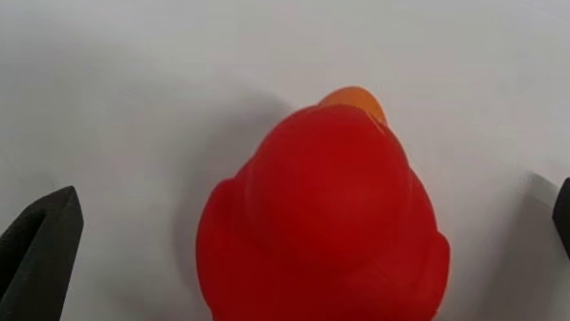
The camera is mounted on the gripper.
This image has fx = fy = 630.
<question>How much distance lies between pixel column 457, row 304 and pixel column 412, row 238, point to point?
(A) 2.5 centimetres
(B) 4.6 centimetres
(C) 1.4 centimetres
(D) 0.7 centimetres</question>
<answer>(A) 2.5 centimetres</answer>
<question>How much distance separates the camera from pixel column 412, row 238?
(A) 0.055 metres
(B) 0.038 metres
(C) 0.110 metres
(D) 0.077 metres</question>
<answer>(C) 0.110 metres</answer>
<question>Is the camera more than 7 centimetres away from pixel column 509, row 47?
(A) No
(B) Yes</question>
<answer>(B) Yes</answer>
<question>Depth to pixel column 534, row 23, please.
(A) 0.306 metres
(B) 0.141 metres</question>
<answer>(B) 0.141 metres</answer>
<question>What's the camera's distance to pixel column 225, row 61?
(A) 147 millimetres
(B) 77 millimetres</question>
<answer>(A) 147 millimetres</answer>
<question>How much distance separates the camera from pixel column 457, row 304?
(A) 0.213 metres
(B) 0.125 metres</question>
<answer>(B) 0.125 metres</answer>
